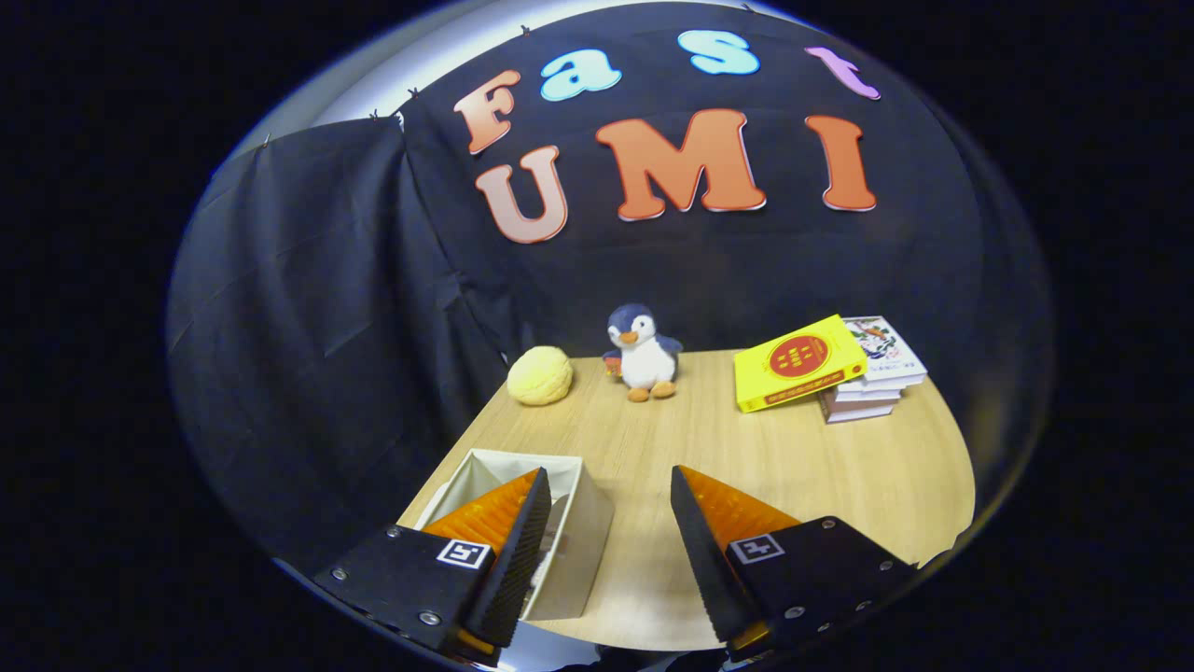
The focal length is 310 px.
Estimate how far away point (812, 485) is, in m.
0.346
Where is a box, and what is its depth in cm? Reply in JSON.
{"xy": [570, 532], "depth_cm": 26.8}
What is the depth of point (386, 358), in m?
0.814
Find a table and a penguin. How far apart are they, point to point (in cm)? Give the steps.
Table: at (839, 467), depth ≈ 35.0 cm
Penguin: at (642, 353), depth ≈ 63.2 cm
Offset in the image plane ≈ 36.6 cm
Depth offset = 63.2 − 35.0 = 28.2 cm
Straight-line distance = √(offset in the image plane² + depth offset²) = √(36.6² + 28.2²) = 46.2 cm
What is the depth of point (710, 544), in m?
0.083
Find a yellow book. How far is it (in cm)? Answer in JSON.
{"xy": [798, 362], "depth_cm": 50.1}
